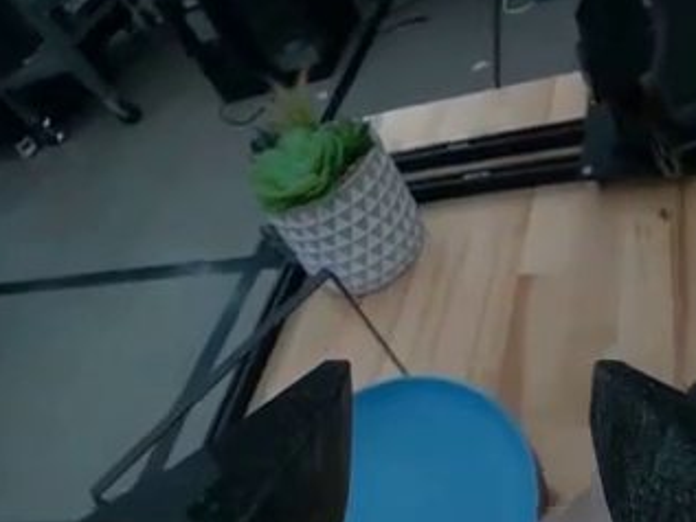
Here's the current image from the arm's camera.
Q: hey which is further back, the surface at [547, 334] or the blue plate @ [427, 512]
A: The surface at [547, 334]
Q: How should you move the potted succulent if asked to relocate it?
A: Grip the pot gently, keeping it upright.
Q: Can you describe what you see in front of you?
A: A light wooden table holds a potted succulent near its corner and a round blue object between the dark gripper fingers. Black bars run along the table's edges. Beyond the table is a grey floor with some dark equipment on it.
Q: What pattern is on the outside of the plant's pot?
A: Rows of grey and white triangles.
